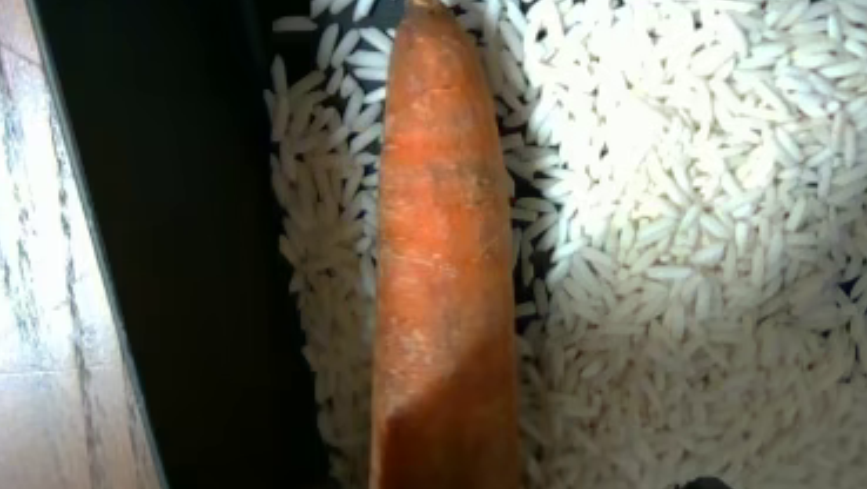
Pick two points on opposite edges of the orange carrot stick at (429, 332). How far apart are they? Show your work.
Physical span: about 2.0 cm
Edges: (375, 336), (514, 327)
Span in pixels = sqrt((514 - 375)^2 + (336 - 327)^2) = 139 px
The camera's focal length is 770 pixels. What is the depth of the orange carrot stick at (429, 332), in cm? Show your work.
Distance = focal length * physical span / span in pixels = 770 * 2.0 / 139 = 11.1 cm
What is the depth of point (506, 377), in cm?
10.8
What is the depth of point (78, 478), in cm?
13.3
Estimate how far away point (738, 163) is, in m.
0.12
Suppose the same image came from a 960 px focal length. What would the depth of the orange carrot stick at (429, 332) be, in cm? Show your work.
Distance = focal length * physical span / span in pixels = 960 * 2.0 / 139 = 13.8 cm
